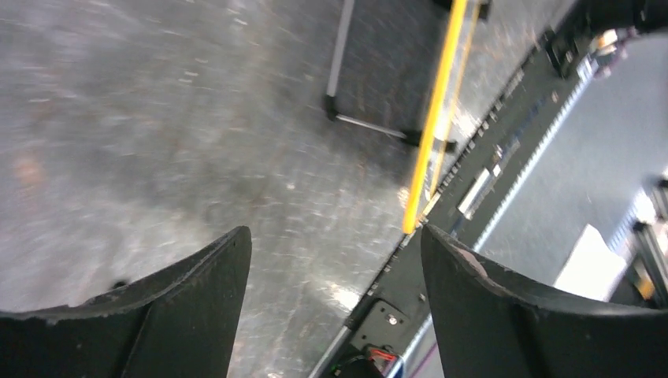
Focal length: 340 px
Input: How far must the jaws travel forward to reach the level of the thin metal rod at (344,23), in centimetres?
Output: Around 25.2 centimetres forward.
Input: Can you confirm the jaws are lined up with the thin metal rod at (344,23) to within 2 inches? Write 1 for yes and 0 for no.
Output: 1
